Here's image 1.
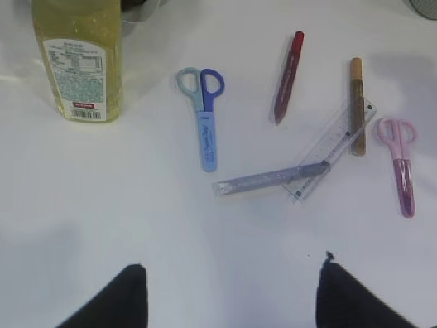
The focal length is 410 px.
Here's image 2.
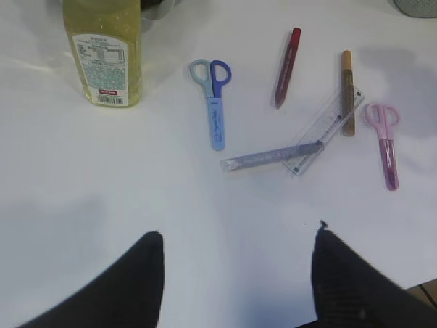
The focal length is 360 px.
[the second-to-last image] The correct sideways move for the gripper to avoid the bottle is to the right.
